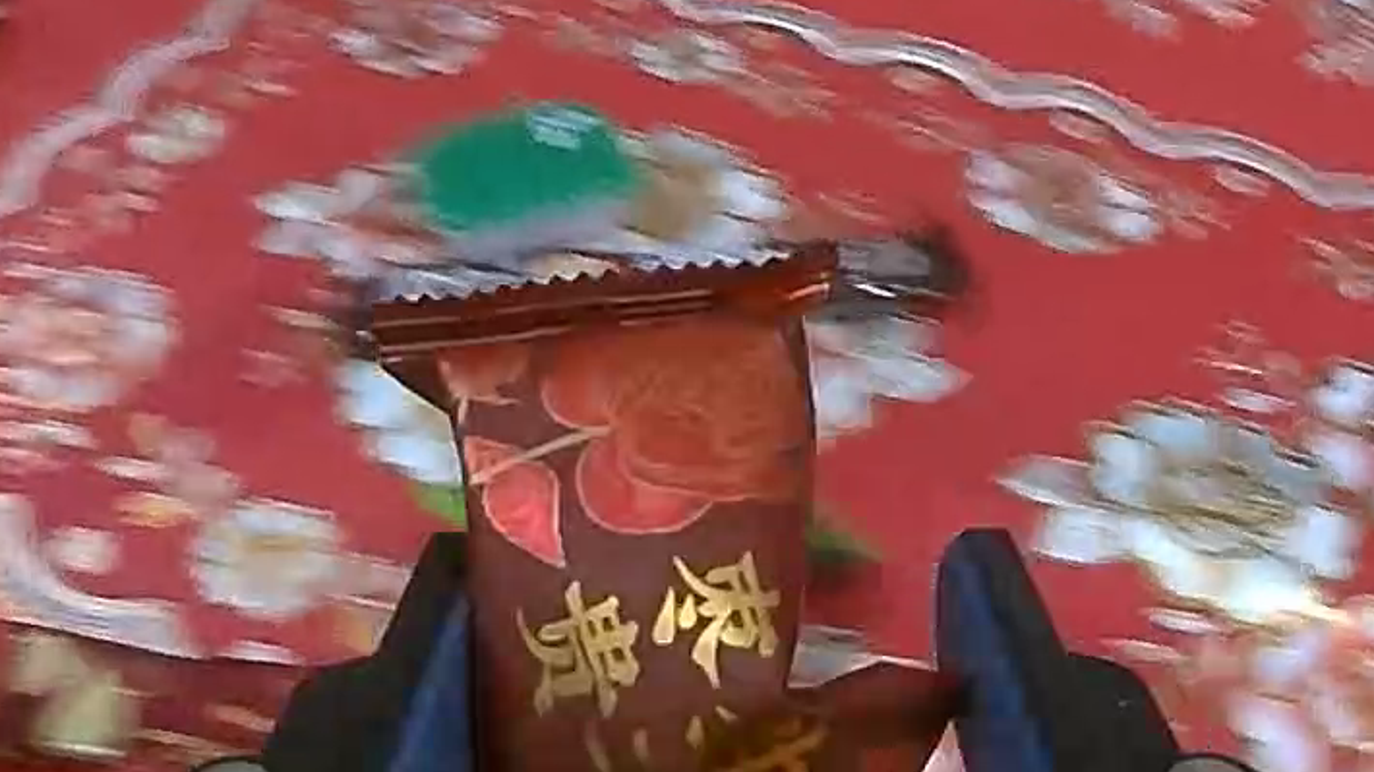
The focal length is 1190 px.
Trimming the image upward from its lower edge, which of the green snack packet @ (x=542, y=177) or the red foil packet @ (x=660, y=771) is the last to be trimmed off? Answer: The green snack packet
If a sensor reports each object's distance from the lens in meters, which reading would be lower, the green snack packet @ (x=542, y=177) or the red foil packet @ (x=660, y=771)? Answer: The red foil packet
